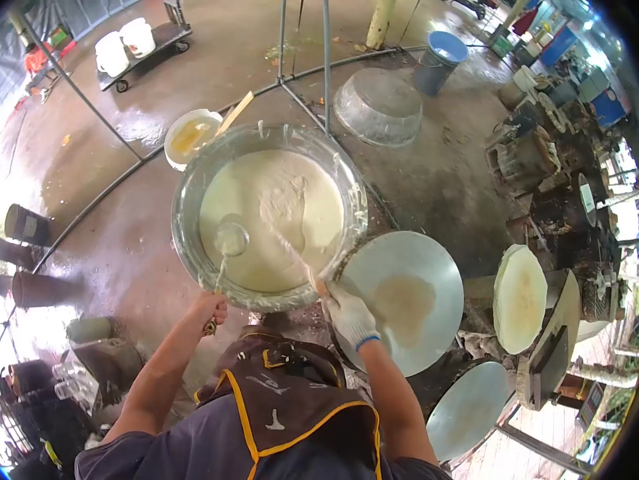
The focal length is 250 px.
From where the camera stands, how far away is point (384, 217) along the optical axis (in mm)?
1529

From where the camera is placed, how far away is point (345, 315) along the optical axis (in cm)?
46.0

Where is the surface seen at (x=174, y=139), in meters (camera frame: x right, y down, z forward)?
(-0.571, -0.409, 0.799)

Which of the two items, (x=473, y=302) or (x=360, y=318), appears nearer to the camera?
(x=360, y=318)

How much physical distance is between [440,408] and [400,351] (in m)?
0.280

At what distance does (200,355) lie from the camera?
1236 millimetres

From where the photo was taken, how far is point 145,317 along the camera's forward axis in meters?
1.222

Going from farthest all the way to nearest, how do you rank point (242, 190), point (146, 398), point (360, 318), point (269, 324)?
point (269, 324)
point (242, 190)
point (360, 318)
point (146, 398)

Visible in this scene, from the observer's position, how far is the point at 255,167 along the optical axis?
77.6cm

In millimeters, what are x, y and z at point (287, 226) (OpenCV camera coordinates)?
(-98, -40, 752)

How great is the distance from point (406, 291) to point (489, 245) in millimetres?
1618

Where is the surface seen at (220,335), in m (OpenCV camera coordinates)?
(-0.543, 0.534, 1.213)

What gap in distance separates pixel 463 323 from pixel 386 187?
102.0cm

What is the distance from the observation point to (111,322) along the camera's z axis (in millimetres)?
1144

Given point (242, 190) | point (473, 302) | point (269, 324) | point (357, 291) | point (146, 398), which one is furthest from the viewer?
point (269, 324)

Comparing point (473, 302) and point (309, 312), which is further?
point (309, 312)

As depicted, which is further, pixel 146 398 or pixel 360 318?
pixel 360 318

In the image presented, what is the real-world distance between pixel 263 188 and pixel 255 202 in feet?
0.186

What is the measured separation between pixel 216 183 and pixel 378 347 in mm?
689

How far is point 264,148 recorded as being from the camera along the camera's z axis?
2.574 feet

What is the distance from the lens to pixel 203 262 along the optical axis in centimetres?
66.5

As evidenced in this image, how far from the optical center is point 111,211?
1.281m

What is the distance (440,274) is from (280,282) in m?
0.460
